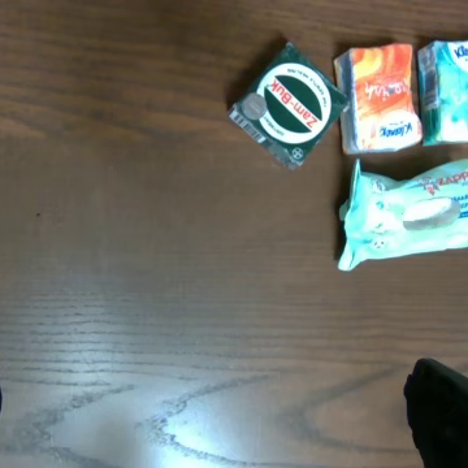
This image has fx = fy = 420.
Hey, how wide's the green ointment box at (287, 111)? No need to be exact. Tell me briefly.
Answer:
Approximately 0.06 m.
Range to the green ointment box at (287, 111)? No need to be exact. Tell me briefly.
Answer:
Its depth is about 0.30 m.
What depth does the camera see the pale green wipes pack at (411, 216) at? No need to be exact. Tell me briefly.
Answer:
I'd say 0.30 m.
